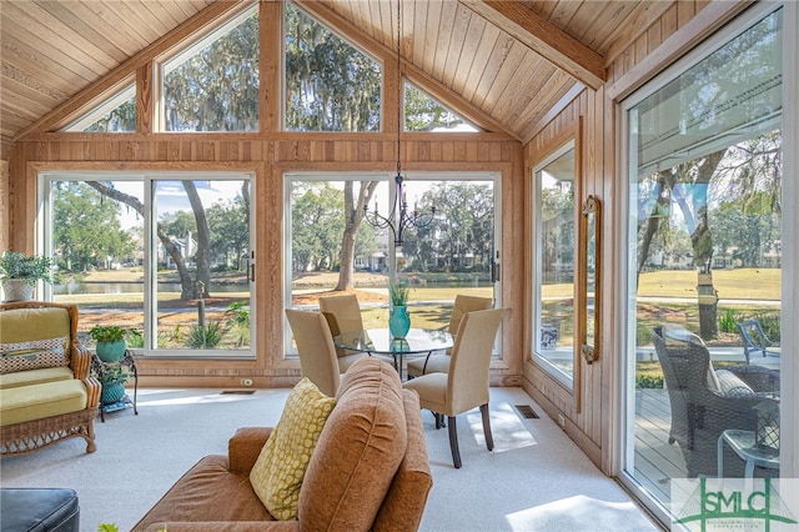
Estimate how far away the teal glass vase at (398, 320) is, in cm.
346.7
